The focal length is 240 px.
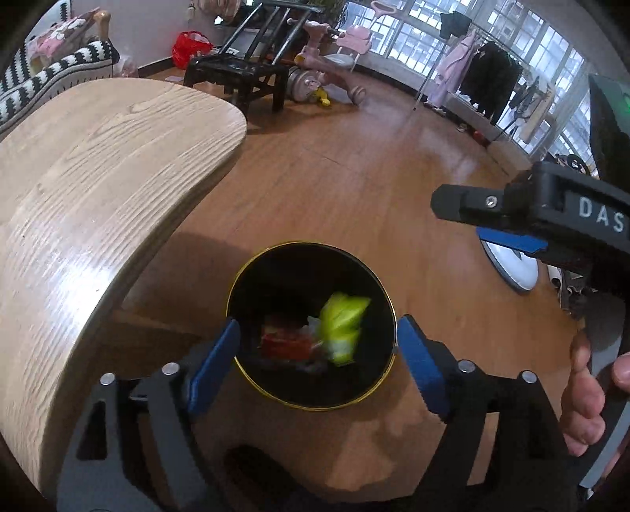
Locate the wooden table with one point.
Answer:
[91,188]

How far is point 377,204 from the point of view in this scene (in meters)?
0.902

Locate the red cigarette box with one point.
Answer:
(287, 344)

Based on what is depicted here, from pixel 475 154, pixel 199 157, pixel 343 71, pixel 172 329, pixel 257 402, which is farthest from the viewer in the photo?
pixel 475 154

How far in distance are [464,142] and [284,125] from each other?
6.733ft

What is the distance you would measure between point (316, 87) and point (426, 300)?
4.160 ft

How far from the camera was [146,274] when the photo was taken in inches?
20.06

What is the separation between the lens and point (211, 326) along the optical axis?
501 mm

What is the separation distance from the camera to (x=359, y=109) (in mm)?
1477

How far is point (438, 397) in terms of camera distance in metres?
0.062

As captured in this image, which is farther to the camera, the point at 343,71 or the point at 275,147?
the point at 343,71

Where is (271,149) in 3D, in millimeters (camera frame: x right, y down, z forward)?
(-182, -429, 907)

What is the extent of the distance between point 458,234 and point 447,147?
1.125 metres

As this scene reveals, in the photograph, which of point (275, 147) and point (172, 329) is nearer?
point (172, 329)

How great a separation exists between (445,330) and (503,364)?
364 millimetres

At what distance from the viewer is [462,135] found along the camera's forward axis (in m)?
2.167

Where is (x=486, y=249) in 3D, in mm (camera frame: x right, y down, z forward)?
(831, -29, 966)

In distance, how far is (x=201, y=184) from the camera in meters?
0.142

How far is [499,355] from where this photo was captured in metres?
0.678

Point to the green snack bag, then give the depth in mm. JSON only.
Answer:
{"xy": [342, 327], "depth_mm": 335}
